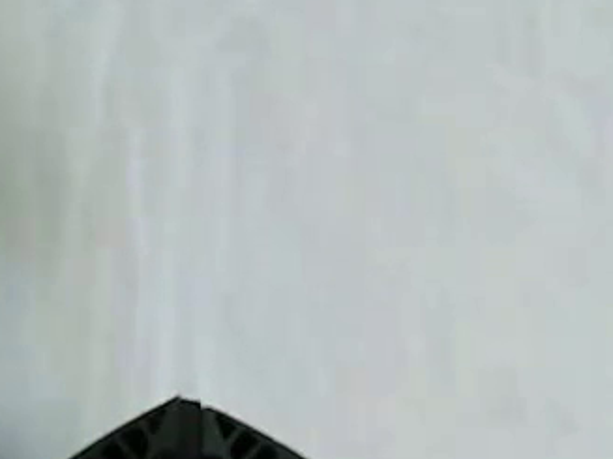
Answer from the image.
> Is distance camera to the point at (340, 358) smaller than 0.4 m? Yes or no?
yes
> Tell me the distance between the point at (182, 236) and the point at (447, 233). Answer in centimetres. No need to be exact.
5 cm
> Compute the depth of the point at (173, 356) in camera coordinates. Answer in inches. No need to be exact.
7 in
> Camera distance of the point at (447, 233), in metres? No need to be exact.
0.18 m
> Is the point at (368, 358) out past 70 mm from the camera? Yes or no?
yes
